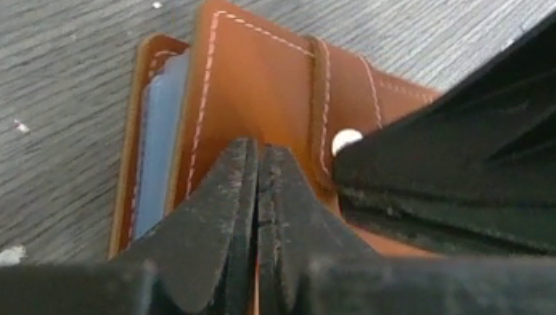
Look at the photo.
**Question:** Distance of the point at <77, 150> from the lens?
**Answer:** Close to 14.6 centimeters.

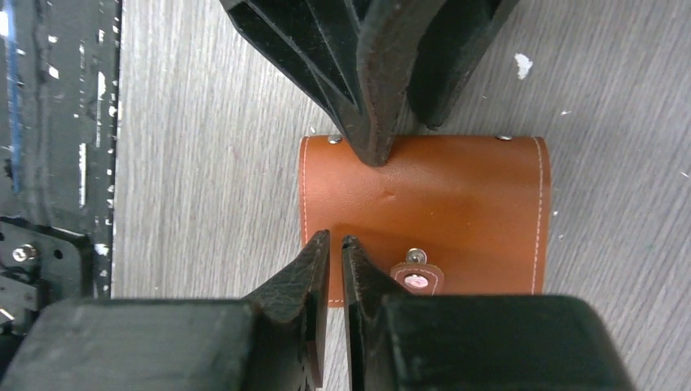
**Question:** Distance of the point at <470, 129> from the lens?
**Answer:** Close to 15.9 centimeters.

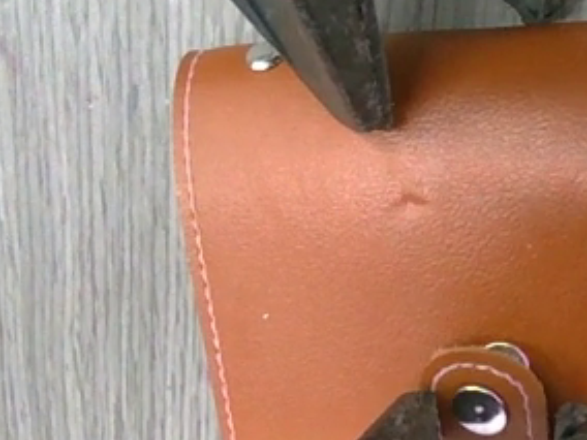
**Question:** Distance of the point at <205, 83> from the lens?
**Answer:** Close to 15.4 centimeters.

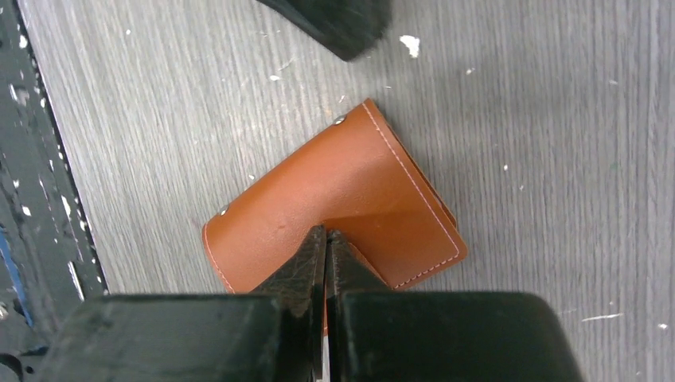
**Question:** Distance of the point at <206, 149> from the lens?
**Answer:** Close to 17.5 centimeters.

